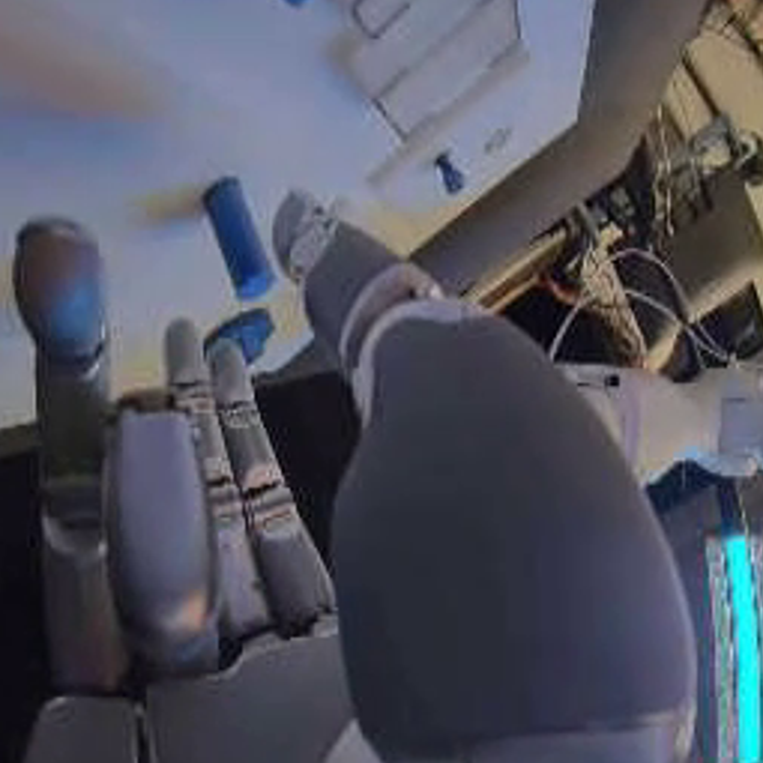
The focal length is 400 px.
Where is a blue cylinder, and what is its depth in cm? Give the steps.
Pixel: (234, 231)
Edge pixels: (218, 184), (259, 294)
Size in the image = sqrt((259 - 218)^2 + (294 - 184)^2) = 117 px
Real size ≈ 4.1 cm
Depth = focal length * real size / size in the image = 400 * 4.1 / 117 = 14.0 cm
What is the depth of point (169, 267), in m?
0.19
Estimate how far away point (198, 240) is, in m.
0.19
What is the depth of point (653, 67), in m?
0.27
